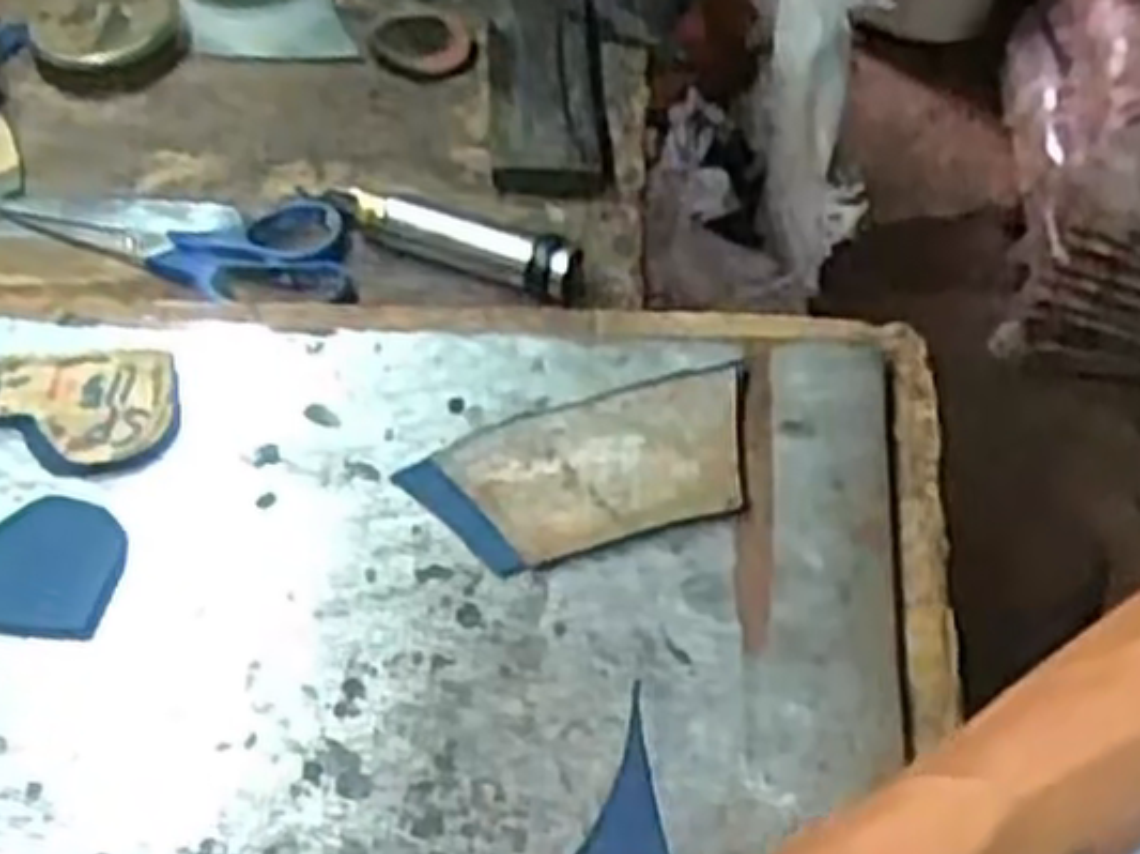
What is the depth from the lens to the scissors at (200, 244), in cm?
69.2
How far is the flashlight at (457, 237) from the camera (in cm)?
67.4
